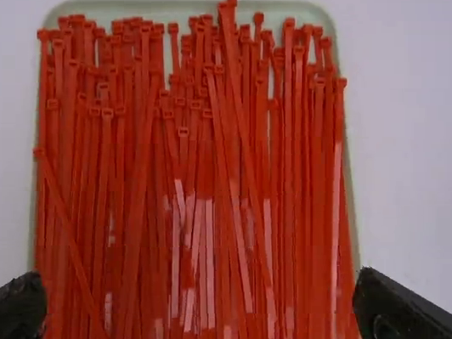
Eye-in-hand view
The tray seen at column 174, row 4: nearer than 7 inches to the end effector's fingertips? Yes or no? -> No
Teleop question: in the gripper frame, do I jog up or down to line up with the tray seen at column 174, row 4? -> Up
